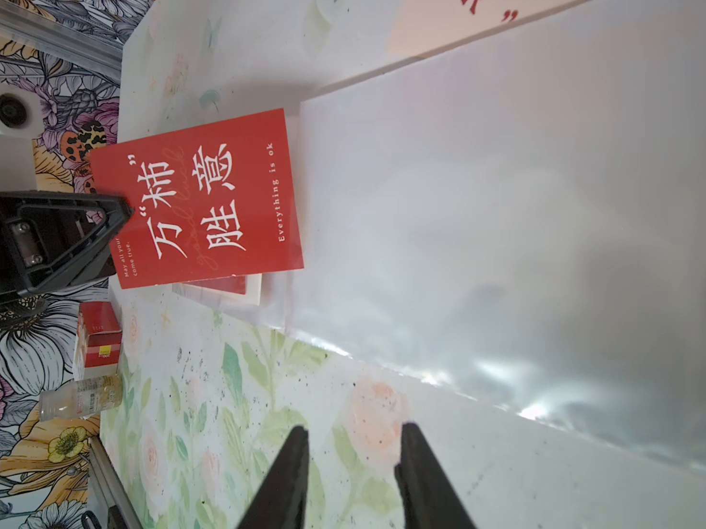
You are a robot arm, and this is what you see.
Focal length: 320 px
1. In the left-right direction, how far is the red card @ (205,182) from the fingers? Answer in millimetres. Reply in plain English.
Best guess: 99 mm left.
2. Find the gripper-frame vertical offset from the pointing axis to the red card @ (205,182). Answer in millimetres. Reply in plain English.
Looks like 32 mm up.
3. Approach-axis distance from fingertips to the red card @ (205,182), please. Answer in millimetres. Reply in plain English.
Approx. 147 mm.
